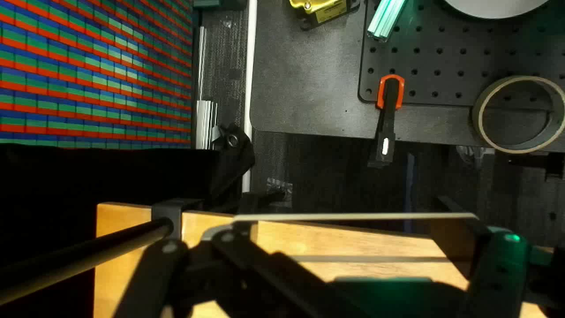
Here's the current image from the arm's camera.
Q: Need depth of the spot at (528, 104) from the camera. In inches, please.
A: Its depth is about 17.2 inches.
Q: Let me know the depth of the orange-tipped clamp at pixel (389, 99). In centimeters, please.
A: About 47.8 centimeters from the camera.
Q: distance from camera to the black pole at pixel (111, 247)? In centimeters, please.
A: Roughly 42.9 centimeters.
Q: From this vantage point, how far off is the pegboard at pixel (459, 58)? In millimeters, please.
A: The depth is 458 millimeters.
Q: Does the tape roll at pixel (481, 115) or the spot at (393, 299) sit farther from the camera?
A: The tape roll at pixel (481, 115) is further away.
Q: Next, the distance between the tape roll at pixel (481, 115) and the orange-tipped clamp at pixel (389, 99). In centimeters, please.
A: About 12.2 centimeters.
